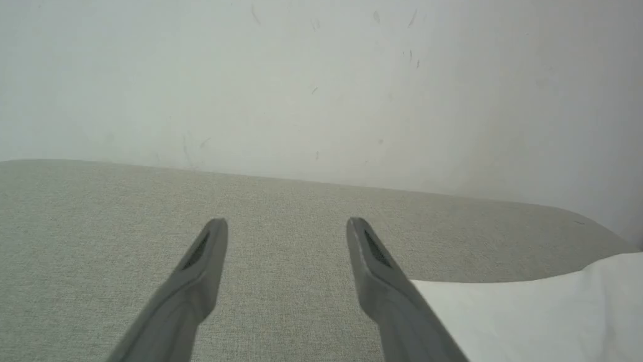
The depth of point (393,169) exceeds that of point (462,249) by 307 millimetres.
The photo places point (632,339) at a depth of 299 millimetres.
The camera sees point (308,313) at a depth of 251 millimetres.
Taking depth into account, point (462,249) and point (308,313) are 222 millimetres apart.
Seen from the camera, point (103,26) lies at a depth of 479 millimetres.
